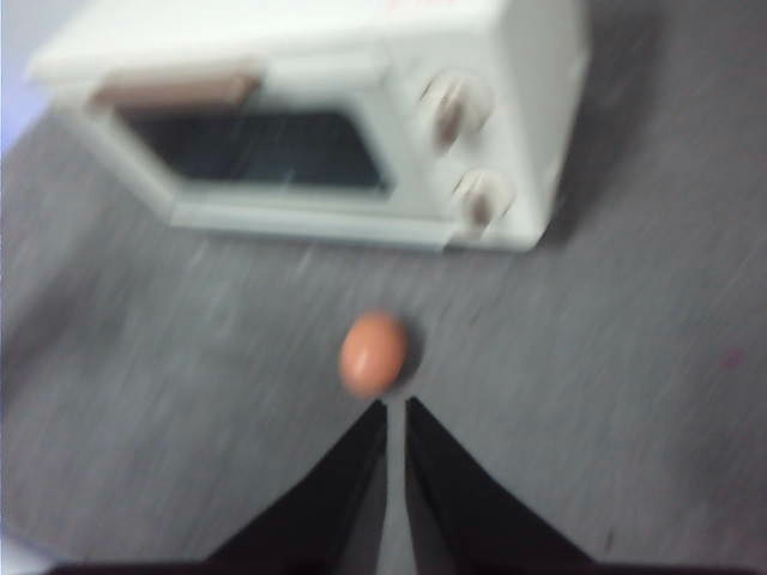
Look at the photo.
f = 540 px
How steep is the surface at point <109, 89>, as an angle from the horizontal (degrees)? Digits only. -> 2
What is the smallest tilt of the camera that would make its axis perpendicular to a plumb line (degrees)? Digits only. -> 51
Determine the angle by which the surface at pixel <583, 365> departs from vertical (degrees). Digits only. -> 90
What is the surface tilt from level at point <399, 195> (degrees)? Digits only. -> 90
